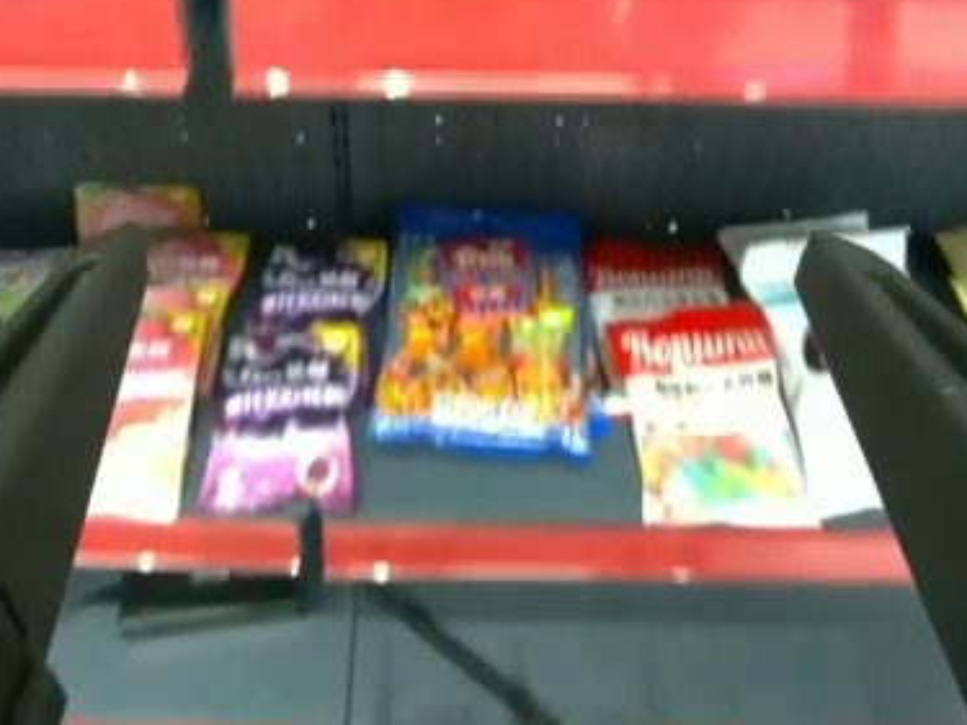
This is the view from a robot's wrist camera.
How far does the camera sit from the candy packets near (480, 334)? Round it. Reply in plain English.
The range from the camera to the candy packets near (480, 334) is 64 cm.
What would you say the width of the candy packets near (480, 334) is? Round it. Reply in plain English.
The physical width of the candy packets near (480, 334) comes out to 15 cm.
